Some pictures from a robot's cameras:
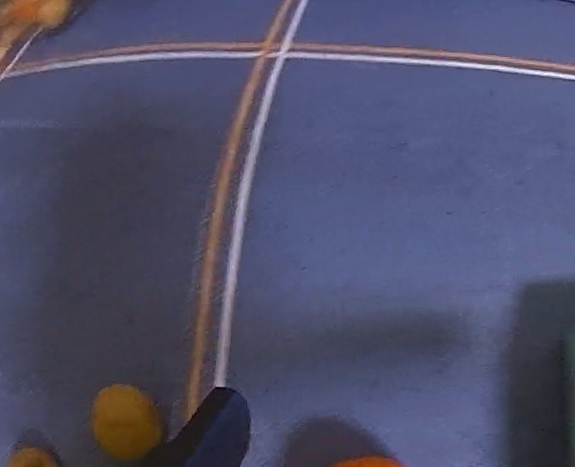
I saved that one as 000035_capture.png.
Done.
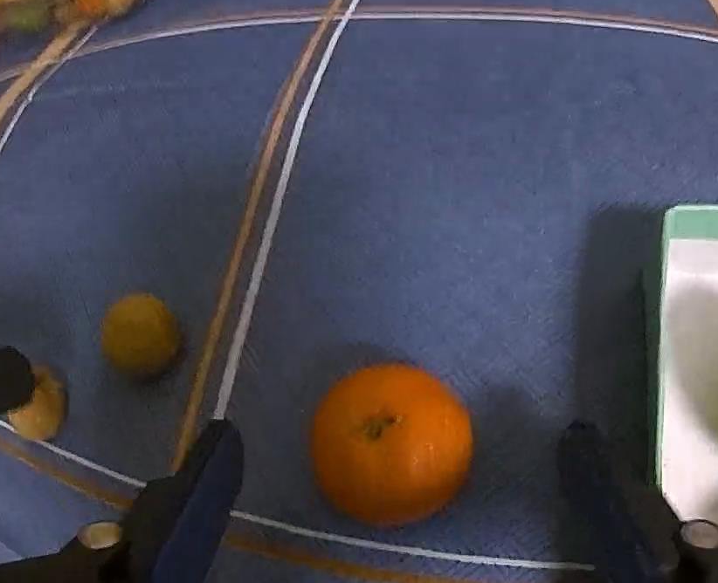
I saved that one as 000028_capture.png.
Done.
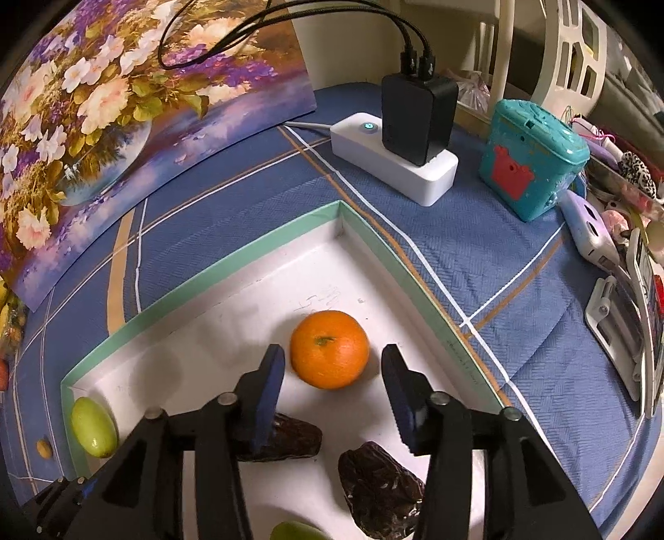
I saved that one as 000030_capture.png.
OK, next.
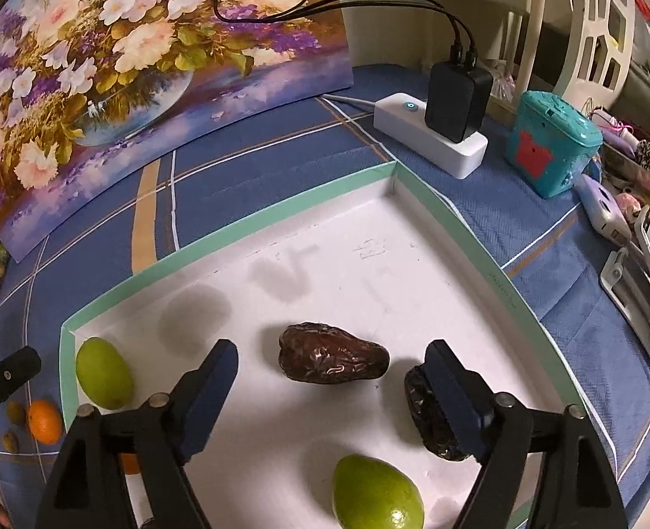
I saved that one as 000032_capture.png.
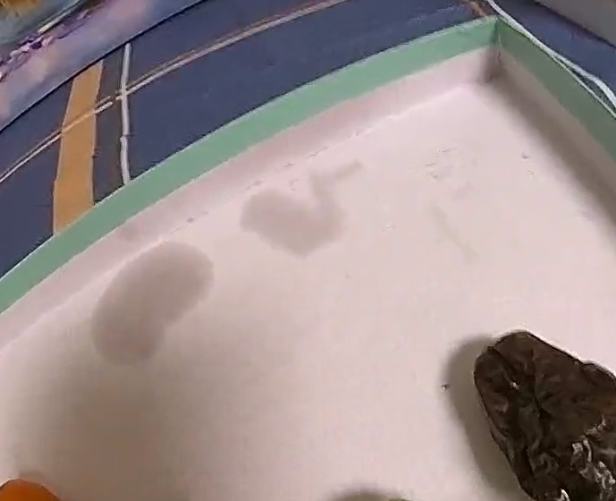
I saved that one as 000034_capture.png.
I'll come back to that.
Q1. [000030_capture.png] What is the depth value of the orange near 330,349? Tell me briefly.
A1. About 108 mm.

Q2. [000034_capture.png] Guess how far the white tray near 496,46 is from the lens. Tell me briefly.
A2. Roughly 210 mm from the viewpoint.

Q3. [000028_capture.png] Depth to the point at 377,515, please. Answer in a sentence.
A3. It's about 114 mm away.

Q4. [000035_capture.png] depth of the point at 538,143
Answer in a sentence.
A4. That's 193 mm.

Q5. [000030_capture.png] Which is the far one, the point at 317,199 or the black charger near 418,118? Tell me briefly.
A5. Looks like the point at 317,199.

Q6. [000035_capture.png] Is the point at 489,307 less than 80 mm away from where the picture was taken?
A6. No.

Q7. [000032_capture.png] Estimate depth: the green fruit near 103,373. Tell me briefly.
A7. Looks like 120 mm.

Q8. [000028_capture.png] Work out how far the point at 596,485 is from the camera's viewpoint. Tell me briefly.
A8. Roughly 88 mm.

